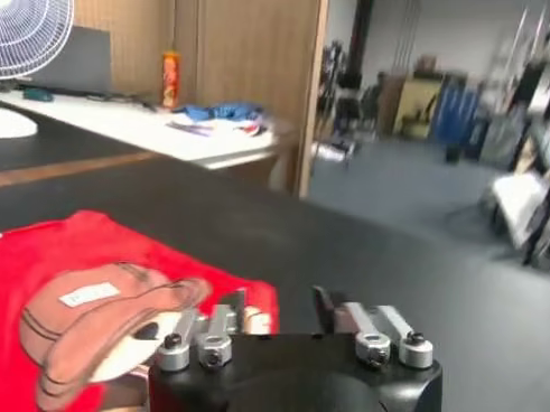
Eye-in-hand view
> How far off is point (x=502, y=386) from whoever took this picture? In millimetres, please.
247 mm
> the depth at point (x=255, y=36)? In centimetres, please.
144.2 cm
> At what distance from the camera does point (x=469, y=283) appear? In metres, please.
0.359 m
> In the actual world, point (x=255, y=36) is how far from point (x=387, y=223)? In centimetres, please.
156.0 cm
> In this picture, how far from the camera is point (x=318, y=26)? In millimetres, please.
1351 mm
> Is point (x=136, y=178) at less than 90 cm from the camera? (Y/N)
Y
